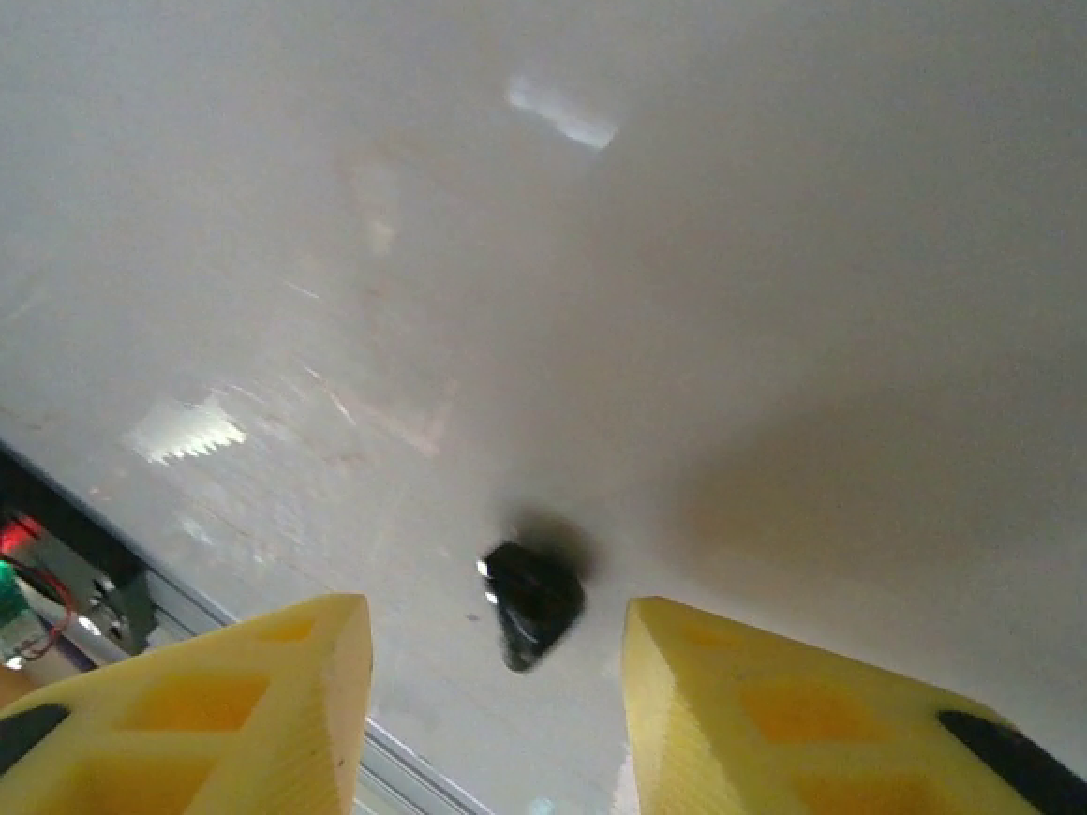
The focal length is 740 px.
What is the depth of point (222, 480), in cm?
15.8
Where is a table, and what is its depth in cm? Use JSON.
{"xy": [641, 197], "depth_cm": 6.9}
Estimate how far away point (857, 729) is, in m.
0.063
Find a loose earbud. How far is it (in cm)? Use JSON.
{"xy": [529, 604], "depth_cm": 10.5}
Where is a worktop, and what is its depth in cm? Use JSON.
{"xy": [735, 197], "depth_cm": 6.4}
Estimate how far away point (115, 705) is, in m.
0.063
